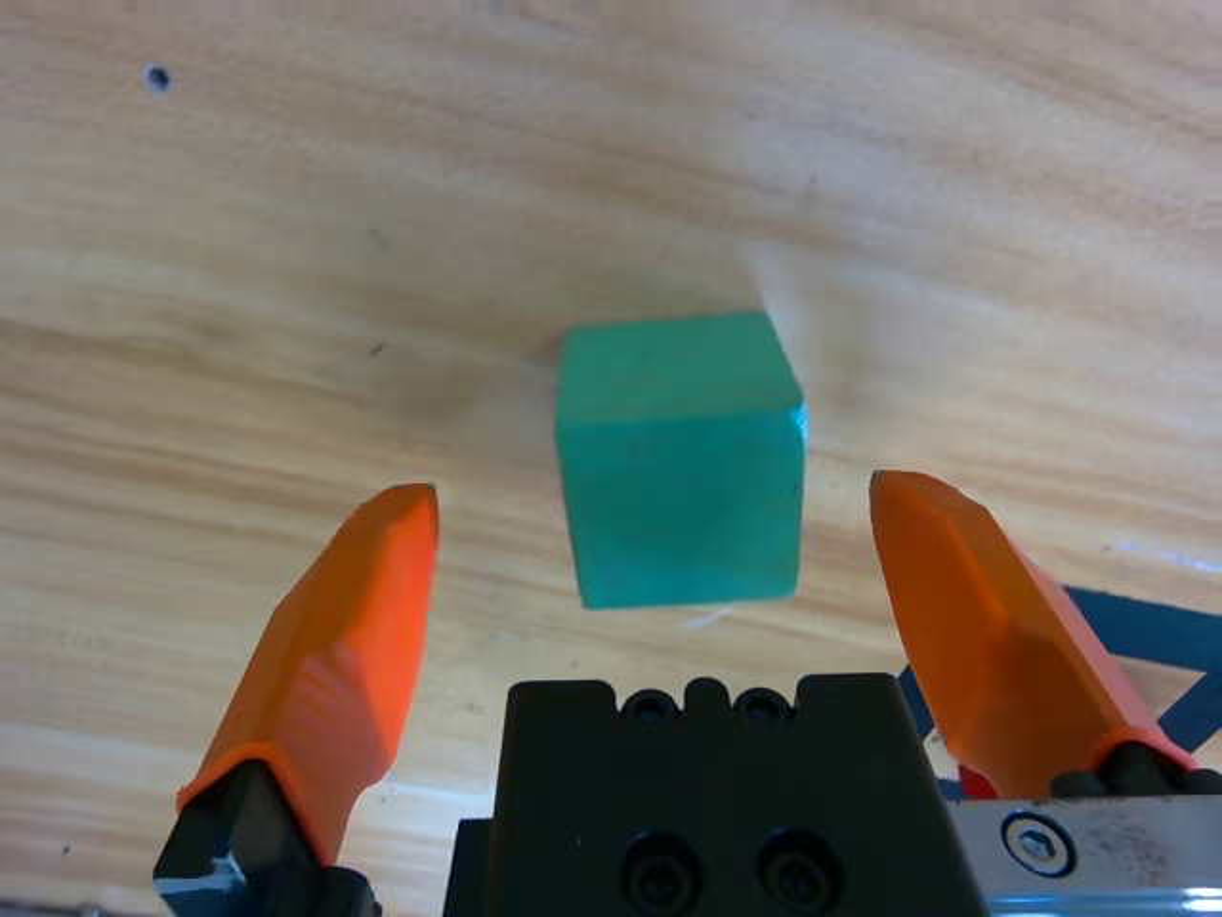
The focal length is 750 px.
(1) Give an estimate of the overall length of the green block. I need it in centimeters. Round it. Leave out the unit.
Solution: 6
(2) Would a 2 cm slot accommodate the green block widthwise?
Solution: No.
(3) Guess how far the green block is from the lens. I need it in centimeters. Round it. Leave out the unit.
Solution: 12
